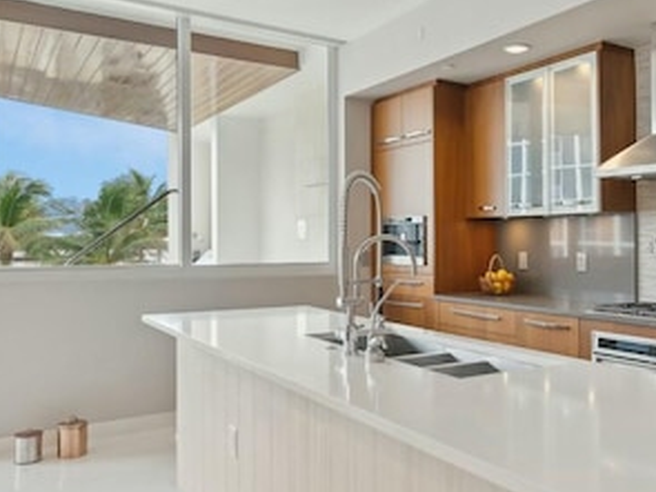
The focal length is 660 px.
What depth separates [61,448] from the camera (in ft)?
13.3

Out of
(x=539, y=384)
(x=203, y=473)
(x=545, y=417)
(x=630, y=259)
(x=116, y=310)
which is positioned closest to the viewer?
(x=545, y=417)

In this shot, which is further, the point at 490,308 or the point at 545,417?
the point at 490,308

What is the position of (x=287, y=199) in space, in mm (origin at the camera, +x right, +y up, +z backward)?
(-310, 393, -5635)

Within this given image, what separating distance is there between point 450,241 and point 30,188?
275cm

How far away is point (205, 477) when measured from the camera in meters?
3.09

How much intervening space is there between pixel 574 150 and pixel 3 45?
3.54 m

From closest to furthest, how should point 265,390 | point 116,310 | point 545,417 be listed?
1. point 545,417
2. point 265,390
3. point 116,310

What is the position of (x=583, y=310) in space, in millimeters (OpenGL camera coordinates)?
(1397, -351, -3466)

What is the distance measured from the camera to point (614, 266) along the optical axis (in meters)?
3.91

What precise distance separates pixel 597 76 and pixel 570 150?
0.45m

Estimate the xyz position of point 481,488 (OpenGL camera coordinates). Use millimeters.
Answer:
(326, -509, -1365)

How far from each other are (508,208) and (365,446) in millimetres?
2919

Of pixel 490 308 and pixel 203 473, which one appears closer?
pixel 203 473

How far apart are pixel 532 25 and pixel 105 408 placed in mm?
3484

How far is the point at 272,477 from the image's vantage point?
2.37 metres

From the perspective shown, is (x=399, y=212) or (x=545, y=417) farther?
(x=399, y=212)

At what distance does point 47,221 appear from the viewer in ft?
14.4

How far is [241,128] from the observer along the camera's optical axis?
5545 mm

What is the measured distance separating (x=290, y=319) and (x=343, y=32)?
274cm

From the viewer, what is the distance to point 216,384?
9.58 feet

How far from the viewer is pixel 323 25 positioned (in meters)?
4.92

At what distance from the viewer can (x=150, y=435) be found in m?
4.46
